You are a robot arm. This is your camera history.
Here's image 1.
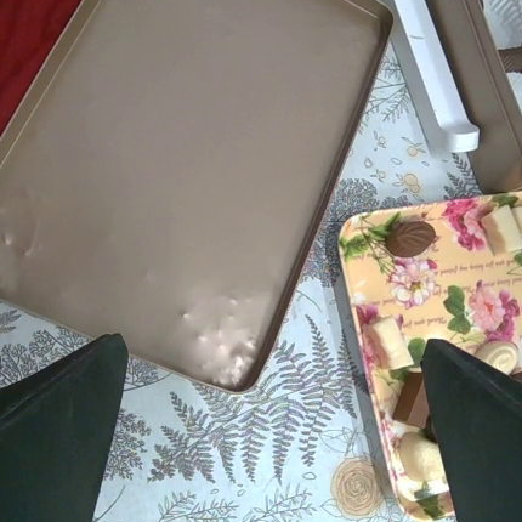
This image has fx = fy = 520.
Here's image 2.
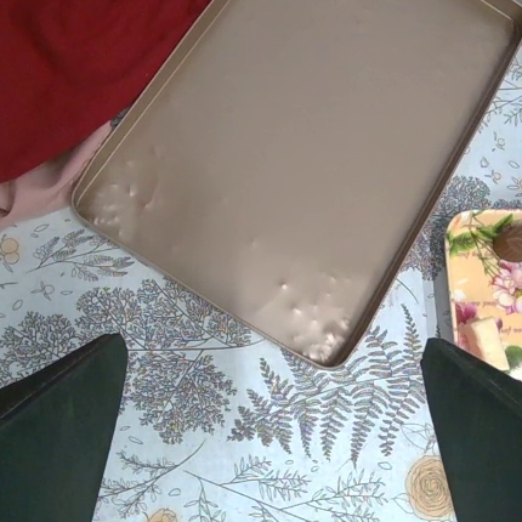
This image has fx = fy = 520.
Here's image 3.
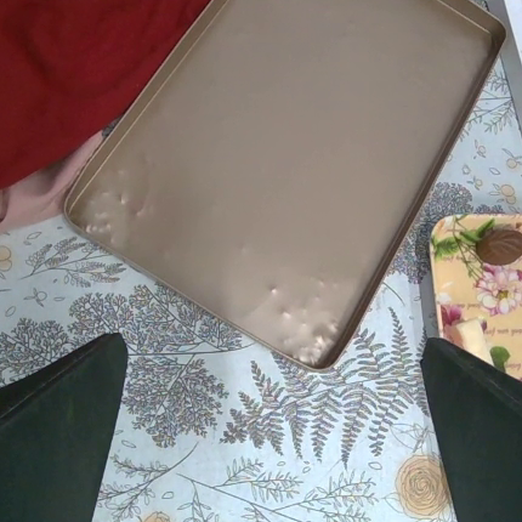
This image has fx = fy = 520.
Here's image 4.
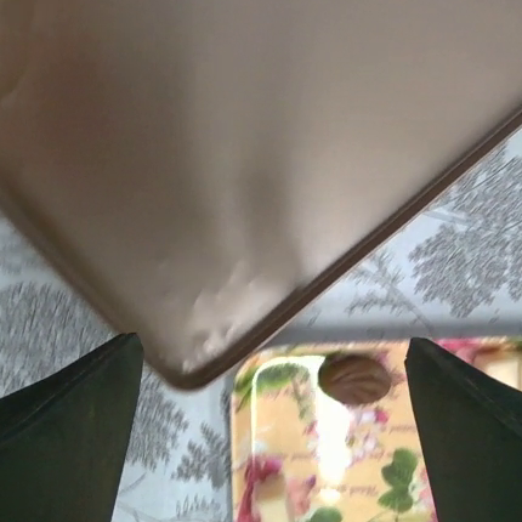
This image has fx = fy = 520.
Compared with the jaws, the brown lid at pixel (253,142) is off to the left.
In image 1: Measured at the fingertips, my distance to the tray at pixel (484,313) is 29 cm.
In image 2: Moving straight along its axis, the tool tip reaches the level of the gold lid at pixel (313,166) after 21 cm.
